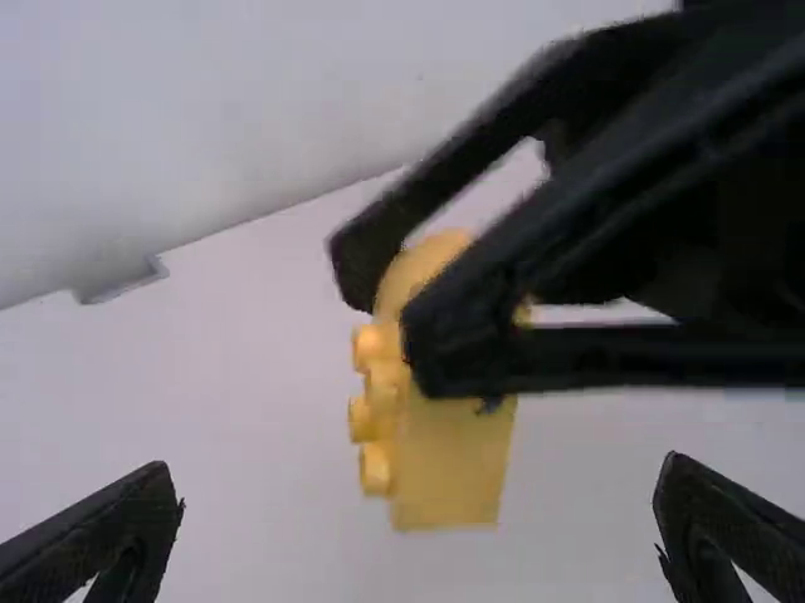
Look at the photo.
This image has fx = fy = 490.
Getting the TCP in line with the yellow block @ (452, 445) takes 0.3 inches right and 0.4 inches up.
